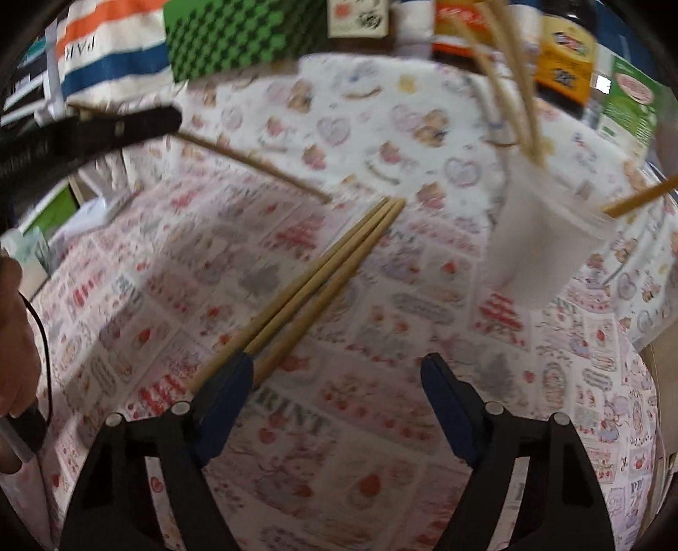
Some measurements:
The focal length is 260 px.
(1) What is the distance between the camera and the white cup @ [546, 246]? [millimetres]
Solution: approximately 125 mm
(2) Which lies at the greater depth: pixel [223, 111] or pixel [393, 294]?
Solution: pixel [223, 111]
(3) For this photo, is pixel [143, 124] or pixel [308, 176] closer to the camera?
Solution: pixel [143, 124]
(4) Which is nearer to the camera, would you say: pixel [208, 352] or pixel [477, 269]?
Solution: pixel [208, 352]
(5) Where along the depth axis is pixel [308, 373], counting from the camera? [millimetres]
Solution: approximately 139 mm
(6) What's the as-the-crow-flies distance from pixel [223, 111] to pixel [308, 373]? [millimetres]
Solution: approximately 303 mm
